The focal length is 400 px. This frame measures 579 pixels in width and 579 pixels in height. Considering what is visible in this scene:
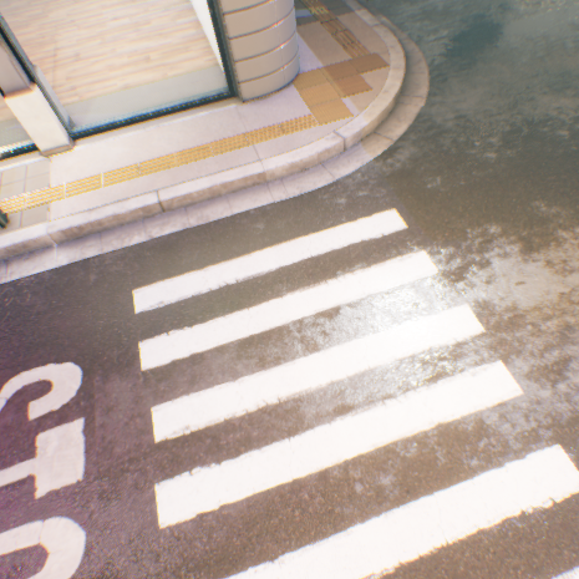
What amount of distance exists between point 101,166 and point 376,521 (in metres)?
5.52

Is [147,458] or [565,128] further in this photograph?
[565,128]

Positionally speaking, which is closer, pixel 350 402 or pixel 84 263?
pixel 350 402

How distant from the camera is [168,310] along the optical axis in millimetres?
4317

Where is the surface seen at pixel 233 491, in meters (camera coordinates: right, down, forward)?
(-0.45, 1.63, 3.10)

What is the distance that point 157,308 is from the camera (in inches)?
172

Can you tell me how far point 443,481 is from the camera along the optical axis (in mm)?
2937

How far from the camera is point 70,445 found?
3.53 m

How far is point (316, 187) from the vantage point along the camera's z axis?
206 inches

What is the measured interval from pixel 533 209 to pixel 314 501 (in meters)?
3.96

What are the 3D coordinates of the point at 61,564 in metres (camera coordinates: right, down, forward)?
(-1.73, 2.10, 2.95)

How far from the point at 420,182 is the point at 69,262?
174 inches

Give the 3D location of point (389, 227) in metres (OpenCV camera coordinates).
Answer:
(1.17, -0.70, 4.65)

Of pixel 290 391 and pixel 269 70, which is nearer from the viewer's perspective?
pixel 290 391

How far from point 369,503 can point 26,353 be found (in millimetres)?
3714

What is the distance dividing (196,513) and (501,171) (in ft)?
16.6

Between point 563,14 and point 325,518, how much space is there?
29.8ft

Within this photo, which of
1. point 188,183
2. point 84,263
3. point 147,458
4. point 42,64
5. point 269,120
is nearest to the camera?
point 147,458

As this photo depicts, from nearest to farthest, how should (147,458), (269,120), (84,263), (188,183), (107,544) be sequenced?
(107,544), (147,458), (84,263), (188,183), (269,120)

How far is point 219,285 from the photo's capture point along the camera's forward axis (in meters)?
4.44

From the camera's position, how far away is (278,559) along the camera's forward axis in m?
2.77

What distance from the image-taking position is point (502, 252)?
4.22m

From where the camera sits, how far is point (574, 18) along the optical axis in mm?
7105
